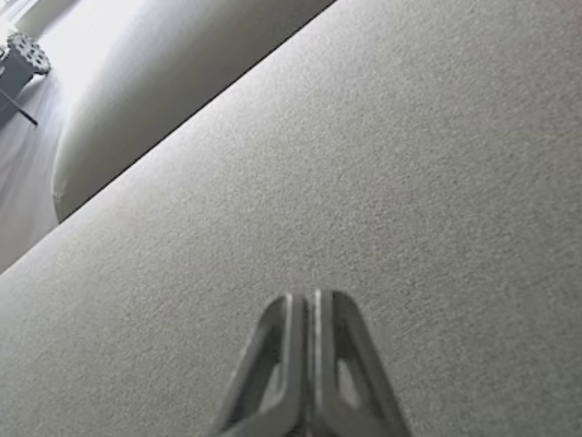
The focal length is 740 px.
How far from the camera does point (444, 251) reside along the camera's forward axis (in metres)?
0.228

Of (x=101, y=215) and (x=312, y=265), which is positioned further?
(x=101, y=215)

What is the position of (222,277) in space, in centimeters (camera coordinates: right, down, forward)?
(-2.7, 2.4, 30.2)

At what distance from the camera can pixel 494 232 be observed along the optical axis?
220 millimetres

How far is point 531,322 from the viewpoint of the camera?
19.5 centimetres

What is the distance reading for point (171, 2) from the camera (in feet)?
2.523

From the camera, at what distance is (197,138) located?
0.429 m

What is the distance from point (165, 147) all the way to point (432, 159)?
0.250m

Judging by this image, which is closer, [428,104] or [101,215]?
[428,104]

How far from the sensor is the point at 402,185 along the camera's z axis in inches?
10.24

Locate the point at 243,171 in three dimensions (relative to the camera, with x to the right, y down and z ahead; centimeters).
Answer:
(-2.2, -2.2, 34.7)

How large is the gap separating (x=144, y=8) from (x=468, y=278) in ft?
2.310

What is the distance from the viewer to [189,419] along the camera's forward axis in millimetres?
263

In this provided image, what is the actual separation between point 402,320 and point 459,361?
2.6 centimetres

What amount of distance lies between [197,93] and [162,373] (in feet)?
1.357

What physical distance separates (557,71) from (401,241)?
7.6 centimetres

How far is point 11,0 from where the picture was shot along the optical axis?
3492 mm

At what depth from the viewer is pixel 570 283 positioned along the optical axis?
19.4 cm

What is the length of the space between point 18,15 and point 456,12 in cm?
350.1

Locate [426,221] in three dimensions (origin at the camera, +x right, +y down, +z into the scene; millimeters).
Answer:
(44, 1, 241)
